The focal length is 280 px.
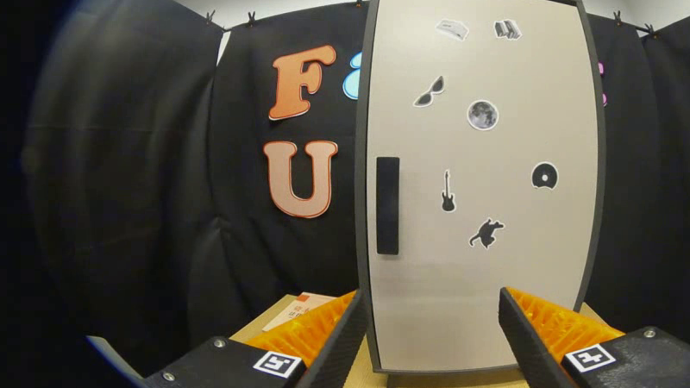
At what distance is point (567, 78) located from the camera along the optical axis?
298 mm

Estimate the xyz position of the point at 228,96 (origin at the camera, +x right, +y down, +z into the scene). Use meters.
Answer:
(-0.577, -0.494, 1.183)

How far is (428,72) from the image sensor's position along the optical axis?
360mm

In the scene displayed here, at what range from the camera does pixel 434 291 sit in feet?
1.327

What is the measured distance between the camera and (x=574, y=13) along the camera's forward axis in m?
0.267

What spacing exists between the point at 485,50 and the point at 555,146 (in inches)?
7.86

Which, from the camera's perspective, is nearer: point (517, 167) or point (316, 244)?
point (517, 167)

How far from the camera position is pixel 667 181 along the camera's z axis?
0.564 meters

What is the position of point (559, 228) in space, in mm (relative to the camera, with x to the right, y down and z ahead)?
(317, 67, 336)

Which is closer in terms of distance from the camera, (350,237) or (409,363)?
(409,363)

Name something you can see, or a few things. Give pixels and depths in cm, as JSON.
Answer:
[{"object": "dark vertical handle", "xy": [387, 205], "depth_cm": 38.9}]

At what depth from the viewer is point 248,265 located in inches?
48.55

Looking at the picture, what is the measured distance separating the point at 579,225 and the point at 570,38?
366 mm

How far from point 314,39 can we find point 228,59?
471 millimetres

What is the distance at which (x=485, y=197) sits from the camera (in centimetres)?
36.3

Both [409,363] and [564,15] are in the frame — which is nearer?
[564,15]

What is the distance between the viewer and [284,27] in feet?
3.605

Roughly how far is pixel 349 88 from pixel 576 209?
0.918 metres
